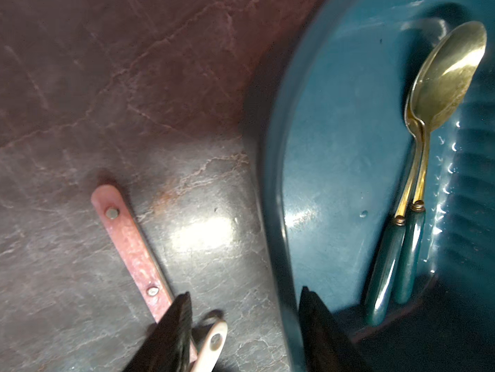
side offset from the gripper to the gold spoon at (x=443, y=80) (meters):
right by 0.107
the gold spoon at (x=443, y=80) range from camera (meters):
0.127
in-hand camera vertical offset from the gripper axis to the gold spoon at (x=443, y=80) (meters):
up by 0.072
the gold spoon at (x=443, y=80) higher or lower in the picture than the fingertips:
higher
